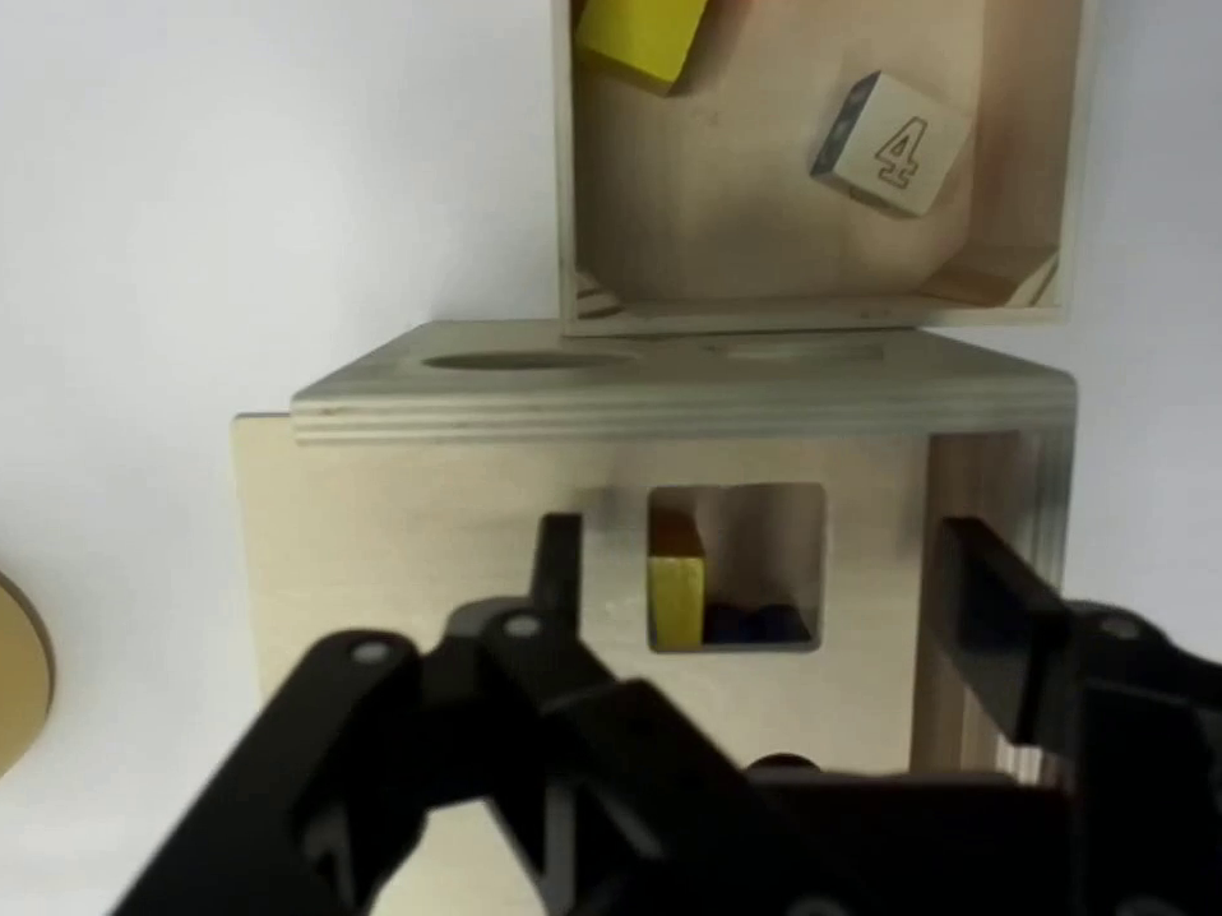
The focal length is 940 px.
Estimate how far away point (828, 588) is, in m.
0.183
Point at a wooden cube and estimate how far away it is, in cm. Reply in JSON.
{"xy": [894, 144], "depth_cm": 26.7}
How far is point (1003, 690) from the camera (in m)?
0.141
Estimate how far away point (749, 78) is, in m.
0.283
